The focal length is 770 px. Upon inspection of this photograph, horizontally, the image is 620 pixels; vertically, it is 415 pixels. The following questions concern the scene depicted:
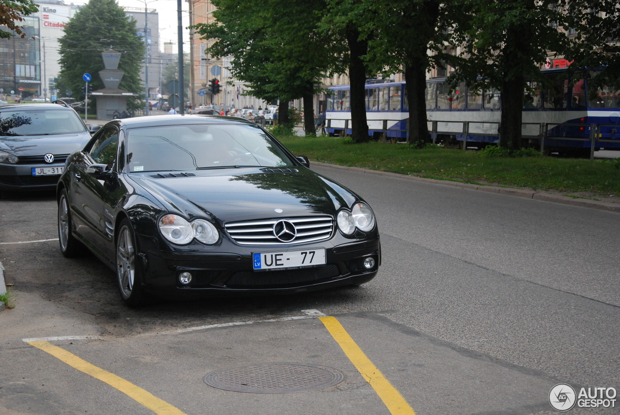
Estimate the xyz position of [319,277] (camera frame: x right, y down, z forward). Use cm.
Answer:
(7, 51, 562)

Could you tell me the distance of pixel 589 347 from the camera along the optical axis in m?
4.74

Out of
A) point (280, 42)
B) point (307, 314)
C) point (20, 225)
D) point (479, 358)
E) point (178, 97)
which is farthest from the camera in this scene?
point (178, 97)

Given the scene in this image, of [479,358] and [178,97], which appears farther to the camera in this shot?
[178,97]

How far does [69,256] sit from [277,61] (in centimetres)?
2660

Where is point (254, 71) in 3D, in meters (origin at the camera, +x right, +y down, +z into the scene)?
(-2.69, -6.55, 36.94)

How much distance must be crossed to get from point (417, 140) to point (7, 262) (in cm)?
1853

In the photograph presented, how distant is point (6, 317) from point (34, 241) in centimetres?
357

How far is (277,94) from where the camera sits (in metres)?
36.0

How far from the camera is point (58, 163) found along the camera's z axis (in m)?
12.5

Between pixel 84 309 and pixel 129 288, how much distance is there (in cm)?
42

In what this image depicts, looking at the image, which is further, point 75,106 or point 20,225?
point 75,106

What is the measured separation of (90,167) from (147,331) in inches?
83.7

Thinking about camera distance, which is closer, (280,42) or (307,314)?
(307,314)

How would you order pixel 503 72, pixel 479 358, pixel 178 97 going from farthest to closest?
1. pixel 178 97
2. pixel 503 72
3. pixel 479 358

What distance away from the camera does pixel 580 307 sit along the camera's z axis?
19.1 ft

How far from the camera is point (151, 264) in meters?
5.40

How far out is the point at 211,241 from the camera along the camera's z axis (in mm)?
5355

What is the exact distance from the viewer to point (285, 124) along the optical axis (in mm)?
39000

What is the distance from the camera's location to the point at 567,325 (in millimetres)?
5297

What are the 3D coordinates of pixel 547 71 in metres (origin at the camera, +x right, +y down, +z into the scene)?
(8.86, -5.08, 28.62)

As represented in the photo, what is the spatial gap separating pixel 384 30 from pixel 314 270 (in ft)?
55.6

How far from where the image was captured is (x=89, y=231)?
6.92m
